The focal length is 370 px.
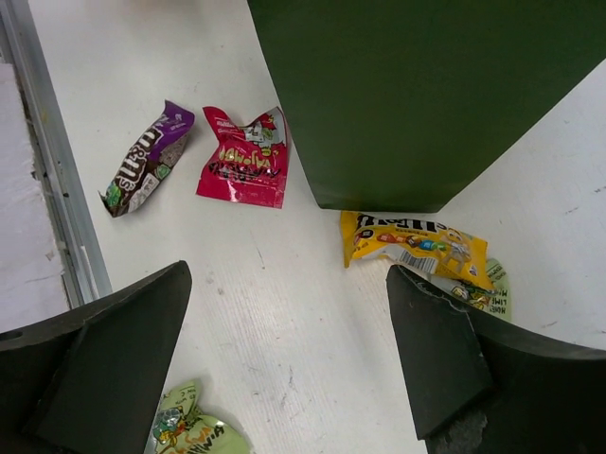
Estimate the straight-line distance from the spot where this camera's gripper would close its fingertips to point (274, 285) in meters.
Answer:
0.21

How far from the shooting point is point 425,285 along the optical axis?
11.9 cm

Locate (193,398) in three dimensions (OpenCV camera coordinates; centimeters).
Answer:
(-9.8, 14.8, 32.8)

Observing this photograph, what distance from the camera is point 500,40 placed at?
118mm

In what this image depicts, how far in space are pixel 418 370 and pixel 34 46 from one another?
1.826 ft

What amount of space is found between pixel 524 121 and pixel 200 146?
307 mm

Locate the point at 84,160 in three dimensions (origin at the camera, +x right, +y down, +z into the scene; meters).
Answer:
(-0.240, -0.080, 0.404)

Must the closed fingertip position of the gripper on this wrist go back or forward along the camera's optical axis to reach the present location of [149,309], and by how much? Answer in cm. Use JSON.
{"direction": "back", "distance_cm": 3.7}

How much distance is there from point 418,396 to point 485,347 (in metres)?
0.05

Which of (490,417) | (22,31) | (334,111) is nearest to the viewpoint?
(490,417)

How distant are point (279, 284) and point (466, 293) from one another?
16.4 centimetres

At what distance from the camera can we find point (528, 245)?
330mm

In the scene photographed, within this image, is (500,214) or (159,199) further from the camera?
(159,199)

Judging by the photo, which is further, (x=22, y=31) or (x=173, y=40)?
(x=22, y=31)

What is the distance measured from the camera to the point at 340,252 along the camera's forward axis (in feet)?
1.15

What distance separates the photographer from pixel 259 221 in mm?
366

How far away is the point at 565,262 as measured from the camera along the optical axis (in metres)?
0.32

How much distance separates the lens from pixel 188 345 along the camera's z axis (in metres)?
0.35

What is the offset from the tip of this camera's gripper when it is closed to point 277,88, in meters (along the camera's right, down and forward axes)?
(-0.005, -0.081, 0.017)

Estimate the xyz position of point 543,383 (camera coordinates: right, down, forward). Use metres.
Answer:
(0.035, 0.022, 0.054)

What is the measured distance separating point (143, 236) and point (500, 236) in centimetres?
34.6

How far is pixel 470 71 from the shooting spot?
0.14 meters

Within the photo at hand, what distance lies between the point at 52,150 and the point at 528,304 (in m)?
0.52

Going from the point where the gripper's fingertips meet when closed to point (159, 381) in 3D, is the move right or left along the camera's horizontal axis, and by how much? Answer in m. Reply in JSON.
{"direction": "left", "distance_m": 0.041}

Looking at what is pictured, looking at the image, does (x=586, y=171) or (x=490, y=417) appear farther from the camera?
(x=586, y=171)

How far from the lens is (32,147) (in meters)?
0.41

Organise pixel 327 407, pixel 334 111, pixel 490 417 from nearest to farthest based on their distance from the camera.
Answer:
pixel 490 417 < pixel 334 111 < pixel 327 407
